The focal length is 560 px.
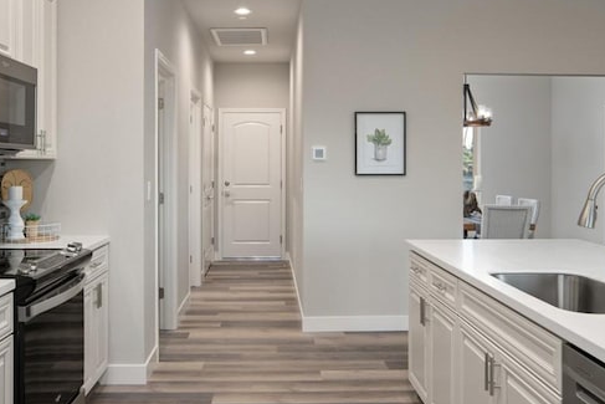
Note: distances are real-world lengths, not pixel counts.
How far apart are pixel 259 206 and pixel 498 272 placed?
19.1ft

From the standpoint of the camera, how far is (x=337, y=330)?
174 inches

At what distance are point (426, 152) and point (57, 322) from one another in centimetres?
307

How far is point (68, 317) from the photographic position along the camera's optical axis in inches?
95.2

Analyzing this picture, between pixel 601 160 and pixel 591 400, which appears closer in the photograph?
pixel 591 400

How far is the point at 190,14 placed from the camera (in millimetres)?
5095

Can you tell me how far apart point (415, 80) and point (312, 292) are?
1.86 metres

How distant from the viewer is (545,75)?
451 centimetres

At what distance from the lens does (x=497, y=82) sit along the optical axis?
22.8 feet

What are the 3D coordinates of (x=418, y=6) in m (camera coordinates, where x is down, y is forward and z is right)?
(-1.52, 4.38, 0.90)

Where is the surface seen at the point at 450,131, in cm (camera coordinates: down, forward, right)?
(-56, 444, 116)

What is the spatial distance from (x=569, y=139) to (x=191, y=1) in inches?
194

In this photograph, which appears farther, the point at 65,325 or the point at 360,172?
the point at 360,172

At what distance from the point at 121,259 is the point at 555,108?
19.7 feet

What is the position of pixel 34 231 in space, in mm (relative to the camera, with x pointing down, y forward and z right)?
(162, 2974, -1455)

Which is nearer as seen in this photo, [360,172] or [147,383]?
[147,383]

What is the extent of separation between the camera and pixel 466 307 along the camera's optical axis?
7.10ft

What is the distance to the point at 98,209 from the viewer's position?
3224 millimetres

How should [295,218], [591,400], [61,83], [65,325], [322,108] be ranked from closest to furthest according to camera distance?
[591,400] → [65,325] → [61,83] → [322,108] → [295,218]

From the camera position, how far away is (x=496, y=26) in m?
4.43

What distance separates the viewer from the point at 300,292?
197 inches

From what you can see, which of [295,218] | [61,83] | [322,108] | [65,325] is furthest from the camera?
[295,218]

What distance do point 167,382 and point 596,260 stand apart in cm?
239
